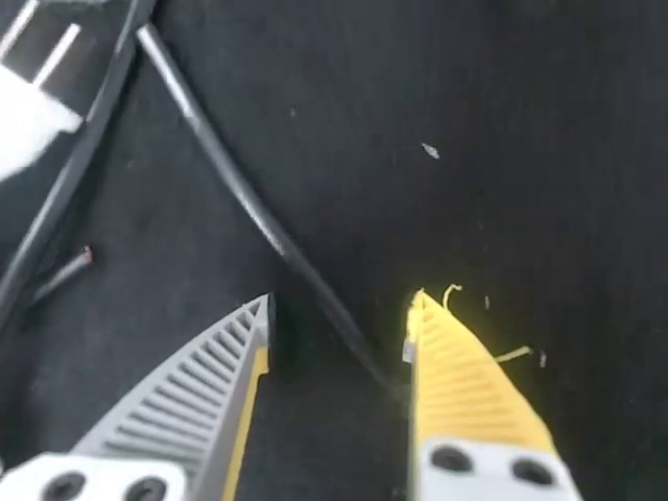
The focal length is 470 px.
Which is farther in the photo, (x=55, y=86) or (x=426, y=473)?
(x=55, y=86)

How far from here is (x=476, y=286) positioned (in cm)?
12.1

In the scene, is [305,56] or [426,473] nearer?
[426,473]

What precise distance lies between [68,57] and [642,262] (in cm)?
14.7

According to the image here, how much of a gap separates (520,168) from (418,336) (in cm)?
4.9

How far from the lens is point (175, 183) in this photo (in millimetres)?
113

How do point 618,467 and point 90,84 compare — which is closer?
point 90,84

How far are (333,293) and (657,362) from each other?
0.291 ft

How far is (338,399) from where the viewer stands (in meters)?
0.122

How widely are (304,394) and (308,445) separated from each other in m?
0.014

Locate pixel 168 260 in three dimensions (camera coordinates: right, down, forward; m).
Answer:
(-0.037, 0.004, 0.116)

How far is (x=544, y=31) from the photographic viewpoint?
0.115 m

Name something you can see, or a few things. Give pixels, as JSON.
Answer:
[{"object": "black cable", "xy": [244, 204]}]

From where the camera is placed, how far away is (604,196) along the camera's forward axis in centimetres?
12.0

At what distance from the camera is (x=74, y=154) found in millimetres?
109

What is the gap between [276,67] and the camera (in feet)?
0.366

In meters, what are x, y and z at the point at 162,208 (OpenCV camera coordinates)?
(-0.038, -0.008, 0.114)

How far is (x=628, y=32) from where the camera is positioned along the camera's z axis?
0.380ft
